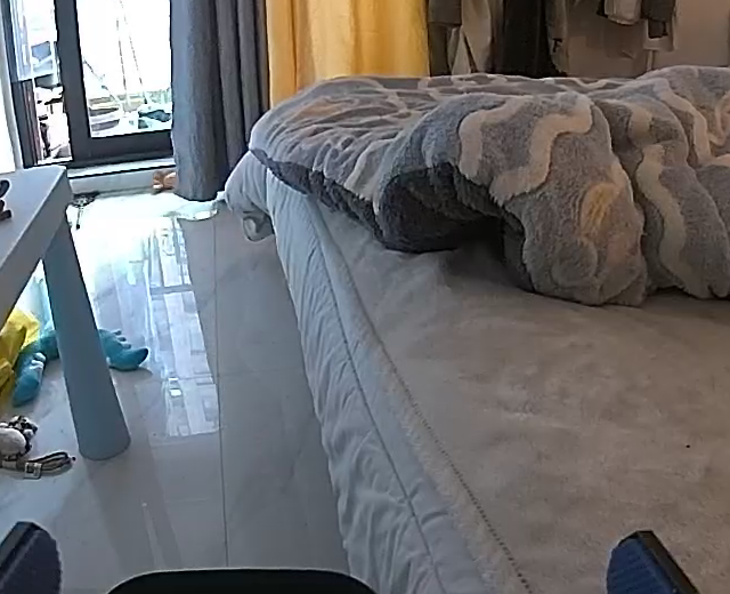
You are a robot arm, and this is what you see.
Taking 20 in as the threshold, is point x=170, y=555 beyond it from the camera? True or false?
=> true
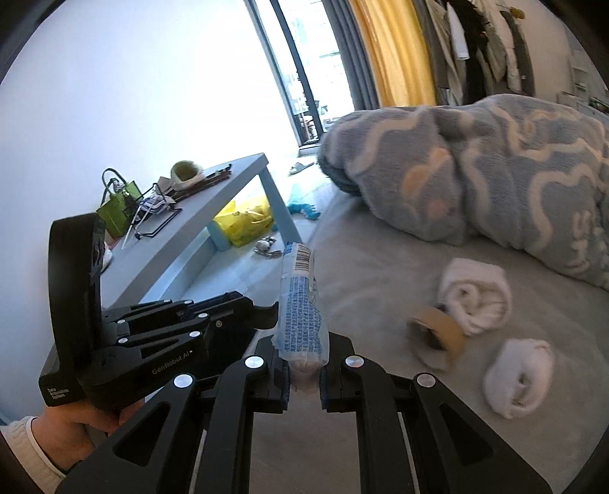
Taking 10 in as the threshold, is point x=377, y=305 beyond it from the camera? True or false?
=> false
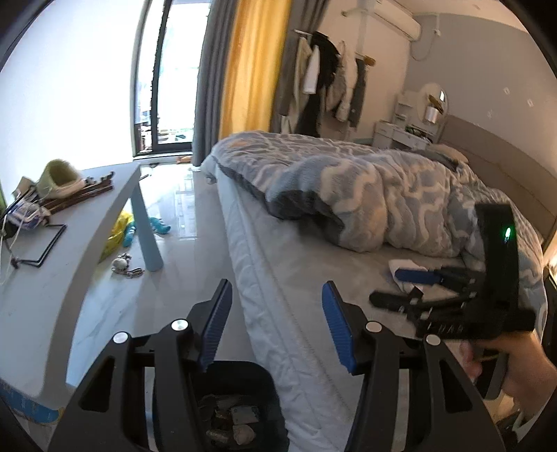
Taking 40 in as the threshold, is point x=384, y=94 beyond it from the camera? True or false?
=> true
